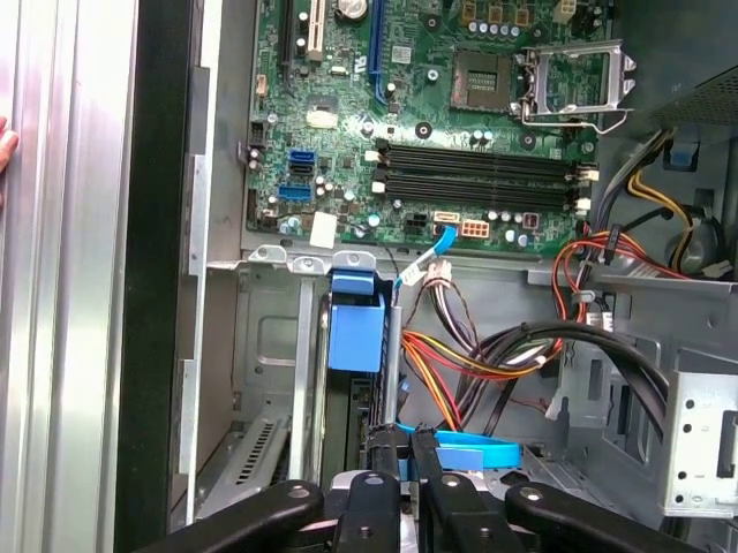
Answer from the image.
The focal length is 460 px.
I want the depth gap: how far behind the point at 226,517 is the point at 543,168? Answer in a sentence.
The point at 543,168 is farther from the camera than the point at 226,517 by 22.3 centimetres.

I want the depth gap: how far behind the point at 339,426 is the point at 319,202? Answer in a sentence.
The point at 319,202 is farther from the camera than the point at 339,426 by 12.7 centimetres.

Estimate depth: the point at 106,120. Answer in a sentence.
From where the picture was taken, the point at 106,120 is about 32.7 centimetres away.

From the point at 226,517, how far is the point at 339,426? Answer in a sentence.
In the real scene, the point at 226,517 and the point at 339,426 are separated by 9.6 centimetres, point to point.

